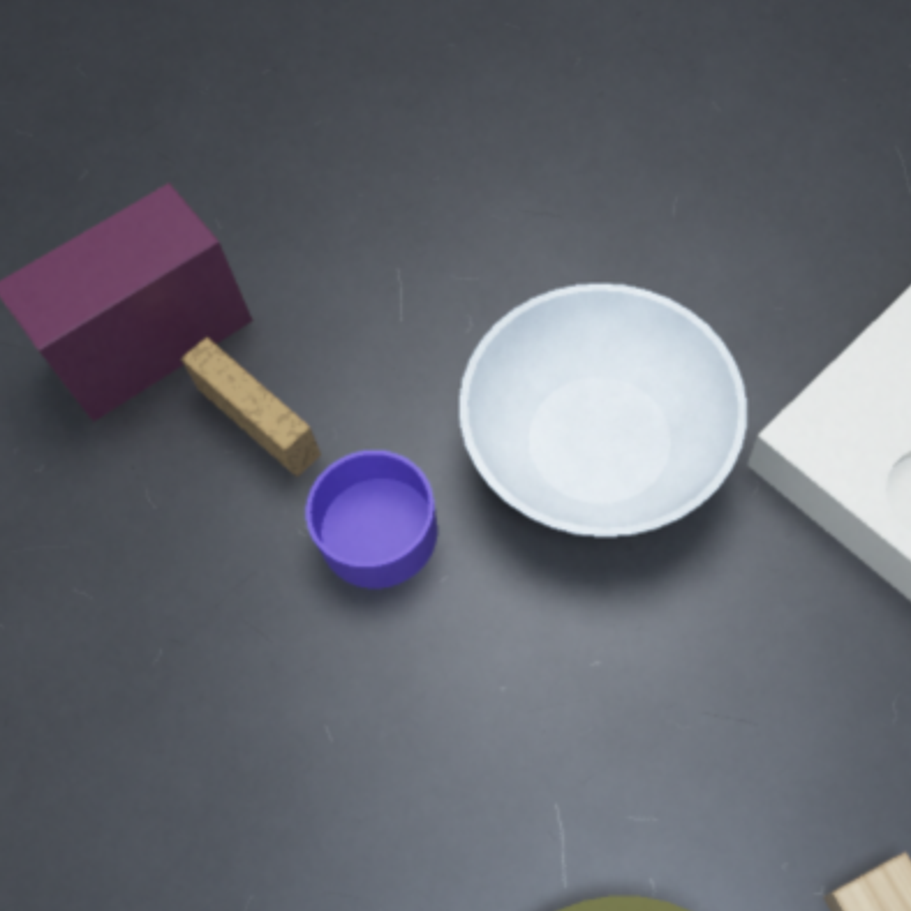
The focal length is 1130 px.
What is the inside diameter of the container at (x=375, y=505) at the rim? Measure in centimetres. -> 4.6 centimetres
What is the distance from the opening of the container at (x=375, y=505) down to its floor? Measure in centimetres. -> 2.2 centimetres
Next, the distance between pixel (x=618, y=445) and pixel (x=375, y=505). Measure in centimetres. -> 10.3 centimetres
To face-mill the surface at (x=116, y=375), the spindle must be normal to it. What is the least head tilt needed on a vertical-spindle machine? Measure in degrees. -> 90°
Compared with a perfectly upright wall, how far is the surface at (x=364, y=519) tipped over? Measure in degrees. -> 90°
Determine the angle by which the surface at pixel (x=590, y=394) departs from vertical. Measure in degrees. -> 90°
